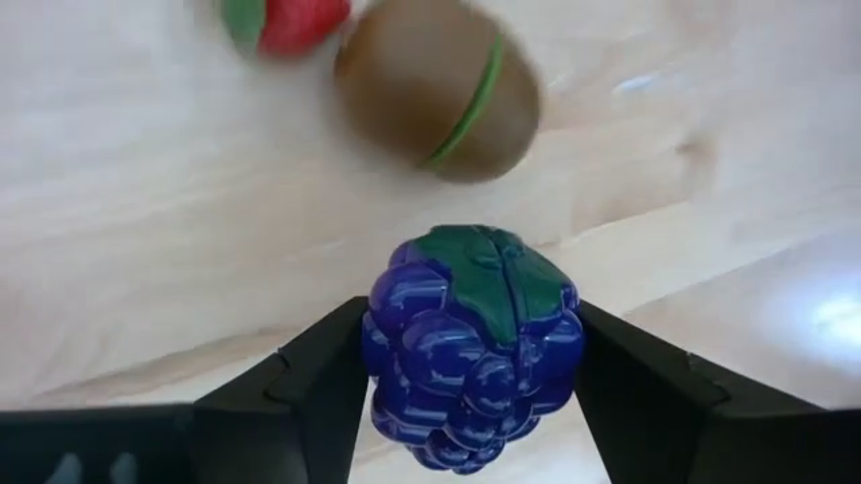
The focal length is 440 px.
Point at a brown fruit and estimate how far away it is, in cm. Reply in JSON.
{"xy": [413, 55], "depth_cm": 11.3}
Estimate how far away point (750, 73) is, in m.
0.211
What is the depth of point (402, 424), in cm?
8.3
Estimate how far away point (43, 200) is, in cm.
12.5
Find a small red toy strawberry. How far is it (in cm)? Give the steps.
Location: (279, 27)
Edges: (229, 28), (337, 28)
Size in pixels = 337 − 229 = 108 px
Real size ≈ 3.0 cm
Distance = focal length × real size ÷ size in pixels = 440 × 3.0 ÷ 108 = 12.2 cm
